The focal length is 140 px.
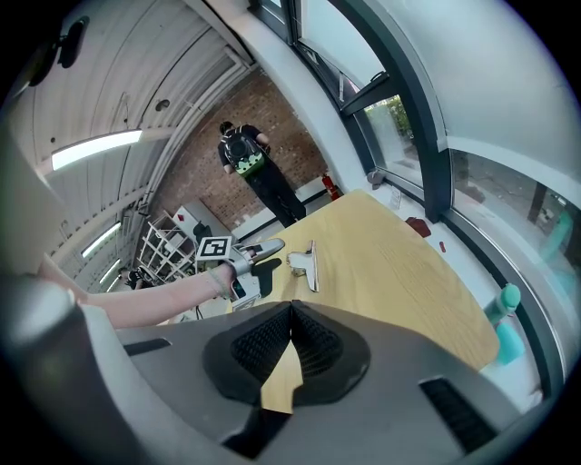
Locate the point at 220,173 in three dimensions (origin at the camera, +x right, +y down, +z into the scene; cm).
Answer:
(-144.9, -122.4, 247.0)

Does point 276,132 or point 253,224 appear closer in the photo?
point 276,132

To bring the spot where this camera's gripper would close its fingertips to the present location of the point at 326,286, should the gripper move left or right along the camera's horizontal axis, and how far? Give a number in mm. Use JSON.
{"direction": "right", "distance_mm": 85}

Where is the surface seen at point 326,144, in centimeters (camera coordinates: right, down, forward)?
(33.9, -86.5, 118.5)

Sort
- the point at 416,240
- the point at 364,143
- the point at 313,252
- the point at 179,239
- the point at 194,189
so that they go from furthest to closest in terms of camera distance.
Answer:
the point at 179,239 > the point at 194,189 > the point at 364,143 > the point at 313,252 > the point at 416,240

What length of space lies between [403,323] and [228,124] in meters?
2.087

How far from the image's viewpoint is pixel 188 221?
246.4 cm

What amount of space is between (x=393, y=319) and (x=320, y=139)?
152.7 cm

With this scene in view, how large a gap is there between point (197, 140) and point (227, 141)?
173.9 cm

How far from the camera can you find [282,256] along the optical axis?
19.20 inches

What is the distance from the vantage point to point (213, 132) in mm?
2016

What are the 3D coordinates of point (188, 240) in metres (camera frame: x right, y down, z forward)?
(-3.032, 0.202, 3.477)

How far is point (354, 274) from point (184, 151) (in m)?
3.530

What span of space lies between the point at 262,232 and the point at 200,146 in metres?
2.232

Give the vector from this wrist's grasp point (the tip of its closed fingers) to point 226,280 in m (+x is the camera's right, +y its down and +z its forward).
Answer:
(-0.112, 0.033, 0.124)

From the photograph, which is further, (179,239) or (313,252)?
(179,239)

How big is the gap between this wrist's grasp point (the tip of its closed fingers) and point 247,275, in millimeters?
161

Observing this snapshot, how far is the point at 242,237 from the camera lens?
3.340 metres

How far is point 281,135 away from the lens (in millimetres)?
2081

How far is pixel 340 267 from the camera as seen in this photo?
0.307 meters

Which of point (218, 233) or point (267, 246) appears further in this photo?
point (218, 233)

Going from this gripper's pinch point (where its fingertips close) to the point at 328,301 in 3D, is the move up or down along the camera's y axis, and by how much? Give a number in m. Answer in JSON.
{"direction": "down", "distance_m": 0.089}

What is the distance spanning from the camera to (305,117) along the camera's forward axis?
1.282 meters

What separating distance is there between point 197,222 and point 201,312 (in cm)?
173.7

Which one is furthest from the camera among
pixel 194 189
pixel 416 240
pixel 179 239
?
pixel 179 239

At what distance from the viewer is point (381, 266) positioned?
0.802ft

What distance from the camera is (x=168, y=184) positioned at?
8.452 feet
